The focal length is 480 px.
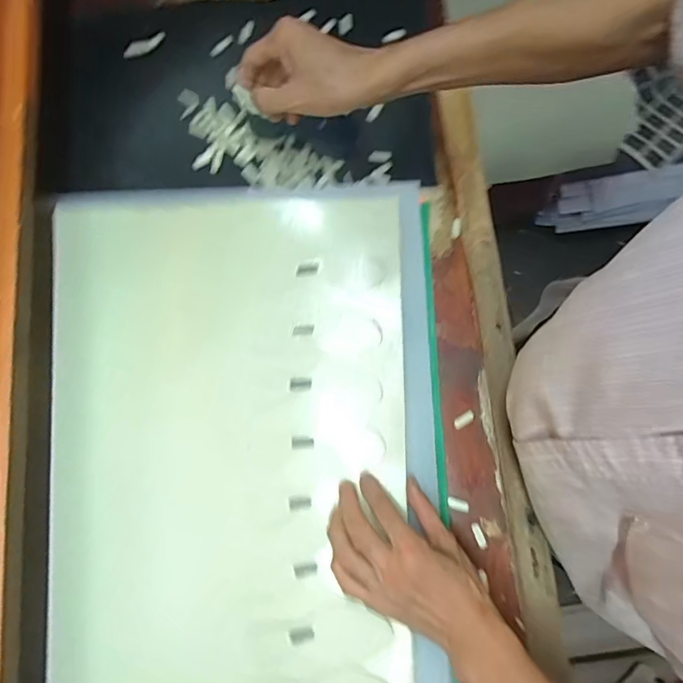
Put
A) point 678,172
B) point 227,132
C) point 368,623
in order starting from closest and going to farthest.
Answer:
point 368,623 → point 227,132 → point 678,172

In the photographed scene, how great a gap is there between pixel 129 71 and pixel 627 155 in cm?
127.7

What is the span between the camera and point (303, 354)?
0.48 m

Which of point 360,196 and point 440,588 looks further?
point 360,196

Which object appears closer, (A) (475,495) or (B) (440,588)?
(B) (440,588)

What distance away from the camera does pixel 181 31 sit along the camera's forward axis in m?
0.62

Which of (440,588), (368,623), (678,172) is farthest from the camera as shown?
(678,172)

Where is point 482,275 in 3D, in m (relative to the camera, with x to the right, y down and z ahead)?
(0.155, -0.073, 0.524)

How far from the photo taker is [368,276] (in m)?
0.50

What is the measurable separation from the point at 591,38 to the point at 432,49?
0.393 ft

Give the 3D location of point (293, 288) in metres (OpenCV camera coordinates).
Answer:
(-0.051, -0.056, 0.499)

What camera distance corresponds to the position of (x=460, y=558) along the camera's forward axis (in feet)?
1.34

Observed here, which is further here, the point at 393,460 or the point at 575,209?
the point at 575,209

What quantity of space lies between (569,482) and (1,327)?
1.566 feet

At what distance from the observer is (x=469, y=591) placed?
39.2 cm

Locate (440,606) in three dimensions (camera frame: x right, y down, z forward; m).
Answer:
(0.080, 0.214, 0.386)

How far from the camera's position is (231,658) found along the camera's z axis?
43.4cm

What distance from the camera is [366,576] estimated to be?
1.295ft

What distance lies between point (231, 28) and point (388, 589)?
0.67m

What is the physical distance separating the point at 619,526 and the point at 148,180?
24.23 inches

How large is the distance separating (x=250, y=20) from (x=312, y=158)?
21.5cm

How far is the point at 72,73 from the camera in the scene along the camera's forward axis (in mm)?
626

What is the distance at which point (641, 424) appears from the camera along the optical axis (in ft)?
0.87
